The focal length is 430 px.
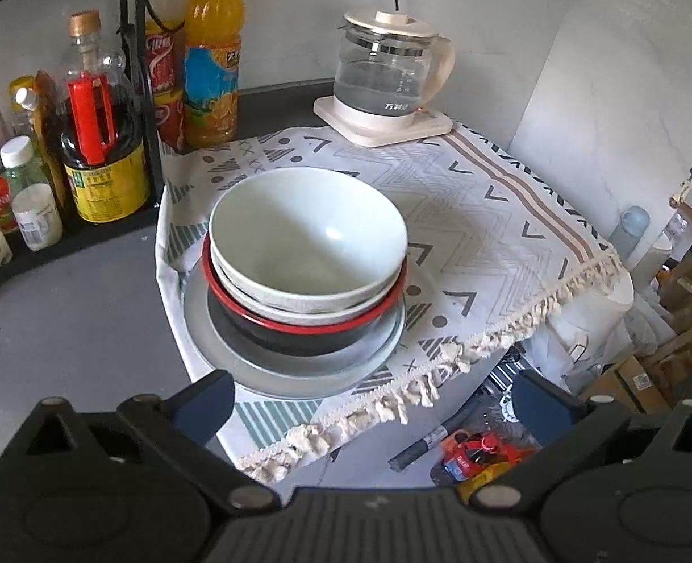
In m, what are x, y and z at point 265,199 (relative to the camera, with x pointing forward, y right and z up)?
(0.358, -0.070, 0.070)

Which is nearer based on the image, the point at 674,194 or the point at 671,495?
the point at 671,495

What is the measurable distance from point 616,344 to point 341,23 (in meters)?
1.055

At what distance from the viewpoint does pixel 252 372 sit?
1.052 feet

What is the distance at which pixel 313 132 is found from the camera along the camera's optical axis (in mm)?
640

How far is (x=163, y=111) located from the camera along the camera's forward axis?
511mm

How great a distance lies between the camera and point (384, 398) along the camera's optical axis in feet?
1.246

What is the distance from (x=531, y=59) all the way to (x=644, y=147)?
0.409 metres

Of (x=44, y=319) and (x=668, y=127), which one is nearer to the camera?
(x=44, y=319)

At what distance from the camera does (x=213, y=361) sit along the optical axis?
0.321 m

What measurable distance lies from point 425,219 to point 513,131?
0.911m

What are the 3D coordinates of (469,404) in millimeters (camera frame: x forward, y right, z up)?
(1057, 322, -327)

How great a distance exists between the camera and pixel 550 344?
96.4 centimetres

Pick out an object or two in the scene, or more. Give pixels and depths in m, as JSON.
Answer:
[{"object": "grey plate", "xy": [290, 376], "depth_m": 0.322}, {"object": "patterned cloth", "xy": [495, 234], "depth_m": 0.552}, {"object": "speckled white bowl", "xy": [296, 305], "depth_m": 0.276}, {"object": "pale green bowl", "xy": [308, 234], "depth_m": 0.381}]

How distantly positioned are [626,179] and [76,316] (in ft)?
4.201

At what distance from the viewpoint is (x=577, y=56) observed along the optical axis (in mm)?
959

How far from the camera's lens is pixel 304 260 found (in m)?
0.380

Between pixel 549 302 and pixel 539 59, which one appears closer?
pixel 549 302
